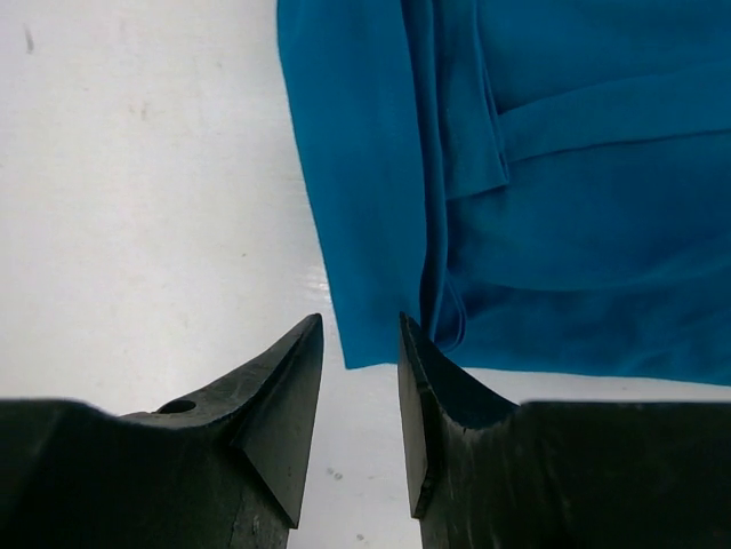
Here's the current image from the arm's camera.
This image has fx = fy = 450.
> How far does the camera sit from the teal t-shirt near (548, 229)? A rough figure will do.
17 centimetres
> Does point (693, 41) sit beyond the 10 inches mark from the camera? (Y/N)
N
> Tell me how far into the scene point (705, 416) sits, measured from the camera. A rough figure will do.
3 centimetres
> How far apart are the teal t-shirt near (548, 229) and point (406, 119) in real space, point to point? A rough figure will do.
7 centimetres
